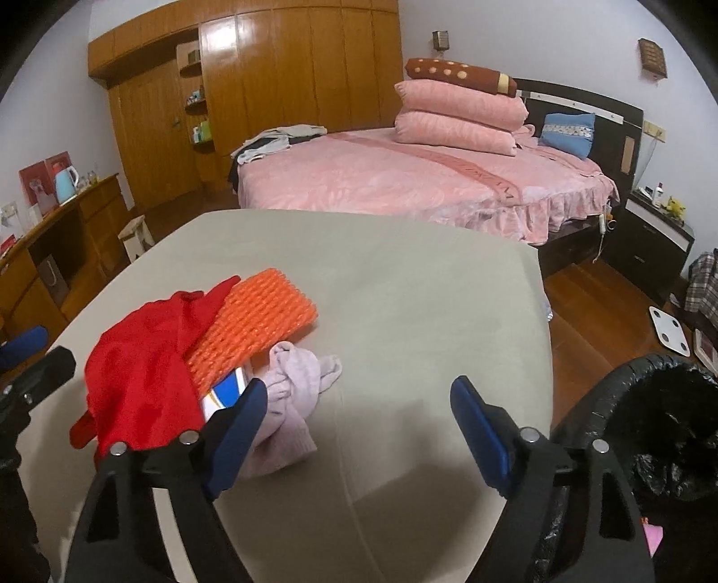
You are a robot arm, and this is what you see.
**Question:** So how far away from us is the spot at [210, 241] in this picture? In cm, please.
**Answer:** I'd estimate 36.5 cm.

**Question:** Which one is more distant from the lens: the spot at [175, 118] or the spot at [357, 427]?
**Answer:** It would be the spot at [175, 118].

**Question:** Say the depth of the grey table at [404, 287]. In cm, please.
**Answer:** Looks like 25.0 cm.

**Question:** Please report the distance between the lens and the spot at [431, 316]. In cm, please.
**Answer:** That's 21.9 cm.

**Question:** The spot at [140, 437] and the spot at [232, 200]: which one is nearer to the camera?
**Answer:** Should be the spot at [140, 437].

